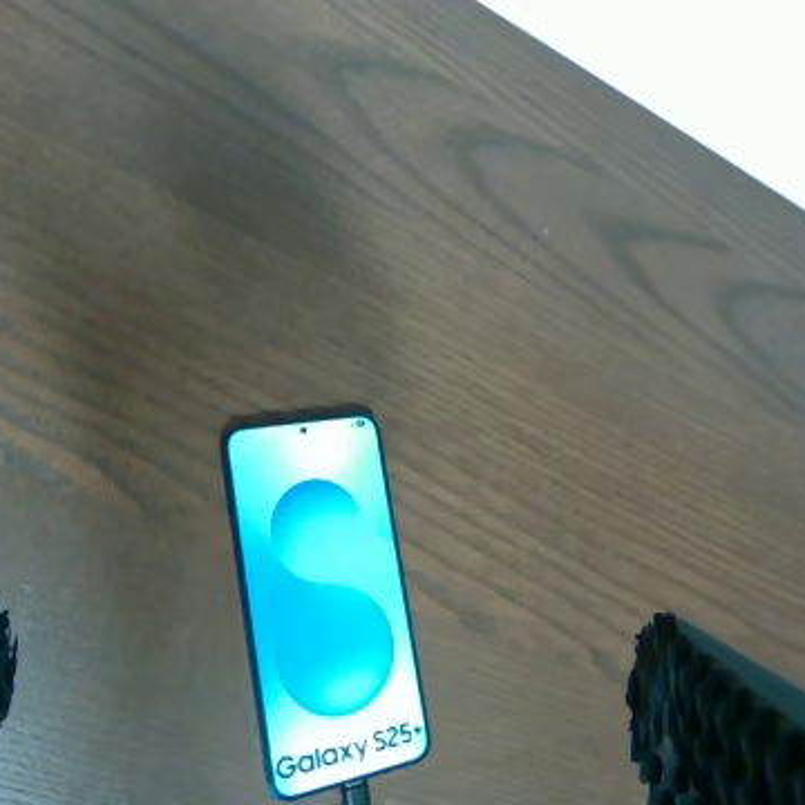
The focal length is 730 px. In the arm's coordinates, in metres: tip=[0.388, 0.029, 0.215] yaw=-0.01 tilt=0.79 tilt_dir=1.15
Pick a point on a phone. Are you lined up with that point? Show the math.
Phone: at (338, 685)
Going straight down, the gripper lands at: (112, 609)
Offset right in the image ≈ 0.095 m
Offset up in the image ≈ -0.031 m
Image right, in the arm's axes = (cos(yaw), sin(yaw)) = (cos(-0.01), sin(-0.01)) = (1.000, -0.010)
Image up, in the arm's axes = (-sin(yaw), cos(yaw)) = (0.010, 1.000)
Move = offset right * image right + offset up * image up = 0.095 * (1.000, -0.010) + (-0.031) * (0.010, 1.000) = (0.095, -0.032) m
Goal = tip + move = (0.388, 0.029) + (0.095, -0.032) = (0.483, -0.003) m
Distance to move = sqrt(0.095^2 + (-0.032)^2) = 0.100 m
Lined up (within 0.02 m)? 0.100 >= 0.02, so no
